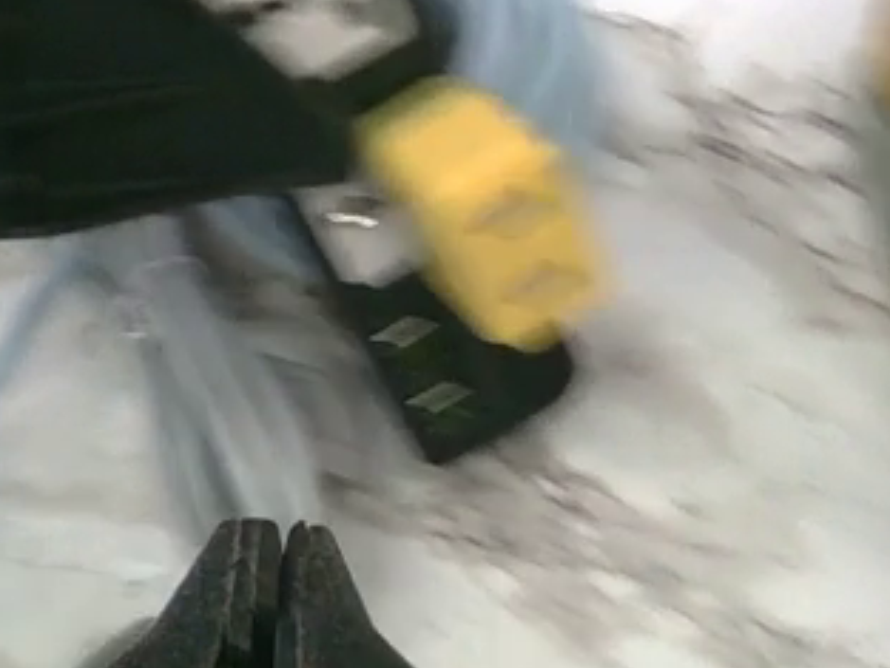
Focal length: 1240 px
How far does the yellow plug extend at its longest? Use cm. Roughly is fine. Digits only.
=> 6
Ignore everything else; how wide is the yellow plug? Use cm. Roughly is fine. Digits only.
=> 3
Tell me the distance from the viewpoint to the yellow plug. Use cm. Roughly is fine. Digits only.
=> 23
